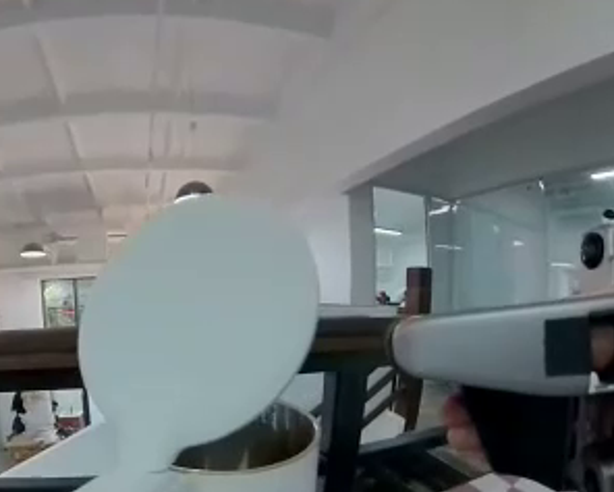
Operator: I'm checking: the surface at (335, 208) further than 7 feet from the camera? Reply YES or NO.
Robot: YES
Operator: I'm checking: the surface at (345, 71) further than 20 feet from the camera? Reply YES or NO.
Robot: NO
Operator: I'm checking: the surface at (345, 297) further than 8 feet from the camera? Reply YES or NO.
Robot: YES
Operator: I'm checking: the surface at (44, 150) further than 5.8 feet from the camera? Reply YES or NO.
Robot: YES
